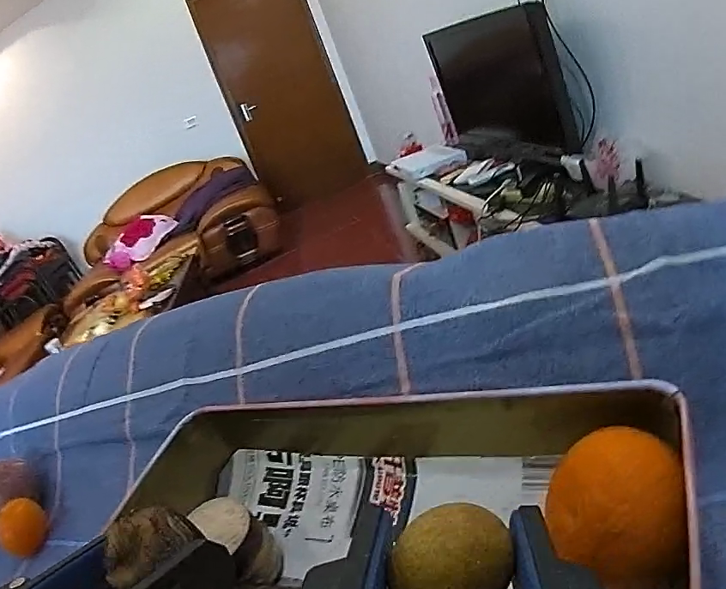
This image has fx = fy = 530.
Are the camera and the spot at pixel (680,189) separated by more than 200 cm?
no
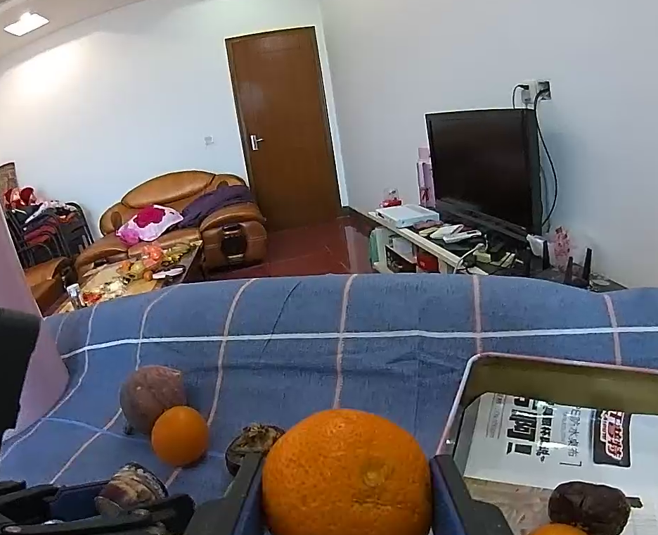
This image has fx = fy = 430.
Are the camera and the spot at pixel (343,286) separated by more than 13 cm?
yes
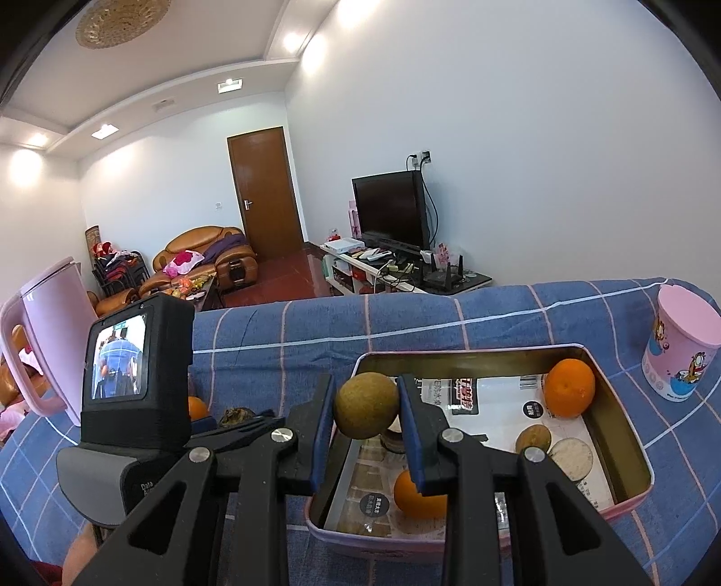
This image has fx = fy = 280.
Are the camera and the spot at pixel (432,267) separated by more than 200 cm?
no
